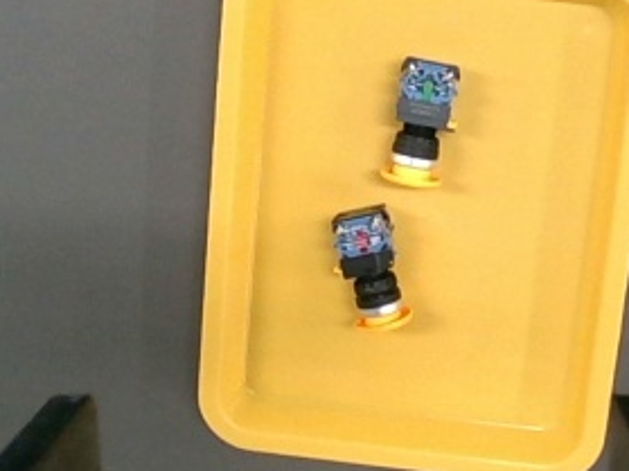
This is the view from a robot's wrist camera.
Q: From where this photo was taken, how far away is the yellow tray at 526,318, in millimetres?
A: 580 mm
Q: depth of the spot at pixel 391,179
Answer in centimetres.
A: 53.6 cm
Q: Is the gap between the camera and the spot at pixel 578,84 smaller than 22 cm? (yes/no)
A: no
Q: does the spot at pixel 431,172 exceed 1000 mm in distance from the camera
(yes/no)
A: no
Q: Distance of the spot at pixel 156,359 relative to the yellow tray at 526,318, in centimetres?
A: 25.5 cm
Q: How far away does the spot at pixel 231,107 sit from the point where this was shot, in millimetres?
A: 540 mm
